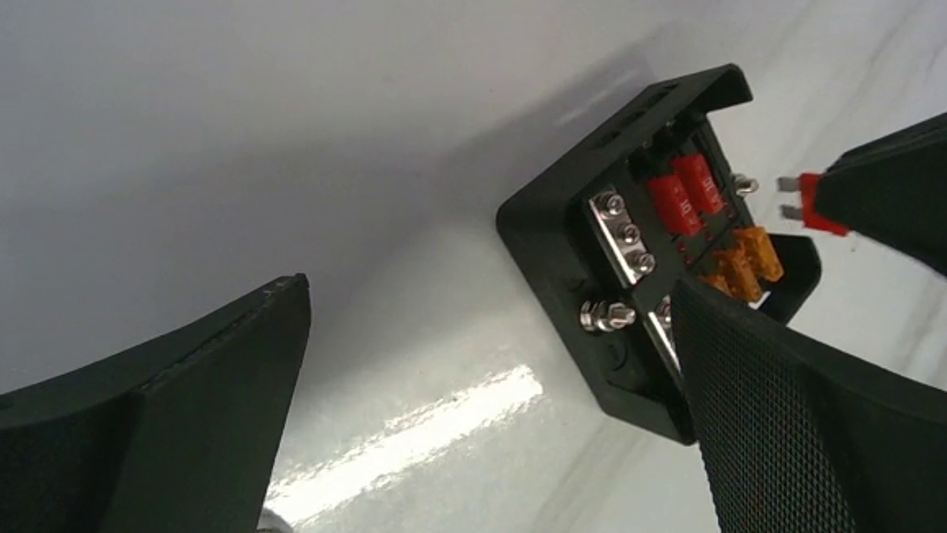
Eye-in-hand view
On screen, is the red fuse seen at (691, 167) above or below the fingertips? The red fuse seen at (691, 167) appears above the fingertips in the picture.
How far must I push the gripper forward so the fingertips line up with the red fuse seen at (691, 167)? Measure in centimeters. About 5 cm, forward only.
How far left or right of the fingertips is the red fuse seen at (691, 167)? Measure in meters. Looks like 0.07 m right.
